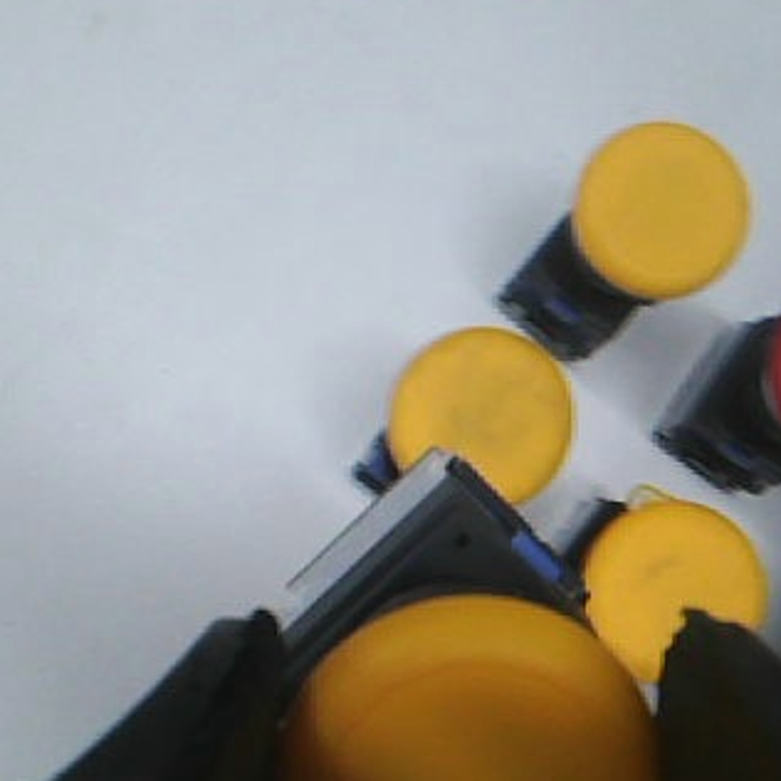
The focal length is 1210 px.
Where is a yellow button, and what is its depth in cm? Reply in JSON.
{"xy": [661, 218], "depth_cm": 25.4}
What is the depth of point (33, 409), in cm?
30.3
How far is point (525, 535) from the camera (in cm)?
16.1
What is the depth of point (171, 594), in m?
0.303
